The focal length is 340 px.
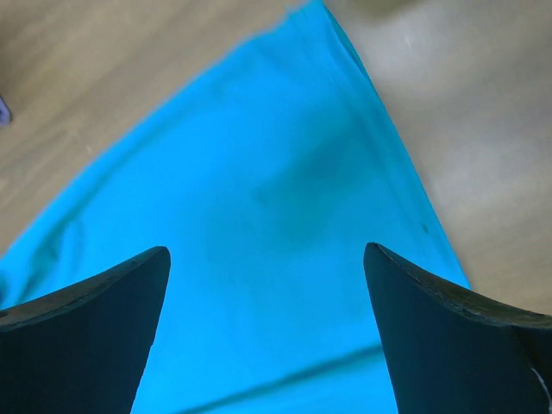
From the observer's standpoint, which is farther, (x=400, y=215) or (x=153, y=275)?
(x=400, y=215)

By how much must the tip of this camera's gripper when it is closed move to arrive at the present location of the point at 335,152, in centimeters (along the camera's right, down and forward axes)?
(3.9, -5.3, 5.5)

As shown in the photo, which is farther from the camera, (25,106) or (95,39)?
(25,106)

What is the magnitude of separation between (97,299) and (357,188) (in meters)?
0.16

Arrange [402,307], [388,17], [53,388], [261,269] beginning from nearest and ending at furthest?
[53,388] → [402,307] → [388,17] → [261,269]

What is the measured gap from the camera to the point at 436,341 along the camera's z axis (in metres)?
0.08

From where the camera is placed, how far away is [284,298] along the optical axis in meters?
0.24

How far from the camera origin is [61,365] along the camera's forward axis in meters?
0.08

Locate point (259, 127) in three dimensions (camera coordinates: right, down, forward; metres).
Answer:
(-0.011, -0.050, 0.209)

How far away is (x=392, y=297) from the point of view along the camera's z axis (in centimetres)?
11.5

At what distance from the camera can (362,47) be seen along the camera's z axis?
18.5 centimetres

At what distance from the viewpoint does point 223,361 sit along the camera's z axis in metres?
0.27

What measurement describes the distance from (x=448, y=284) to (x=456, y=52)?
139 mm

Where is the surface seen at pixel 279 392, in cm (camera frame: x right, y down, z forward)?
(0.1, 14.5, 26.9)

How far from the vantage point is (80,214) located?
25.5 cm

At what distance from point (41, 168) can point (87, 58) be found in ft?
0.30

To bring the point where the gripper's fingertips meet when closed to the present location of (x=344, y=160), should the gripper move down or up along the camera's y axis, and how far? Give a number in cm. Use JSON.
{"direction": "up", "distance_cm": 4.8}

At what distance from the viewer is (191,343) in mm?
272

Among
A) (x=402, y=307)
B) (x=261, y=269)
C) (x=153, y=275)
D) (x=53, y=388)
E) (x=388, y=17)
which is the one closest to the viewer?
(x=53, y=388)

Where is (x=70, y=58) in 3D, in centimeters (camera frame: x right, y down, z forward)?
(-13.6, -9.9, 22.1)

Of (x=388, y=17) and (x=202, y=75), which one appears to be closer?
(x=388, y=17)

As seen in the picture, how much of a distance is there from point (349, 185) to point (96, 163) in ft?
0.58

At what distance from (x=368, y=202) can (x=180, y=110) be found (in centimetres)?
13.1

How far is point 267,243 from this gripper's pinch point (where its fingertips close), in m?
0.08

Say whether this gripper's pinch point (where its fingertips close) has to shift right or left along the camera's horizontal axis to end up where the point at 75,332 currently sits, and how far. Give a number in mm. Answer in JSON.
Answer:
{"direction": "left", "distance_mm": 43}

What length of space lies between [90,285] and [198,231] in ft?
0.46

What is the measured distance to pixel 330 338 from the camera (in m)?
0.24
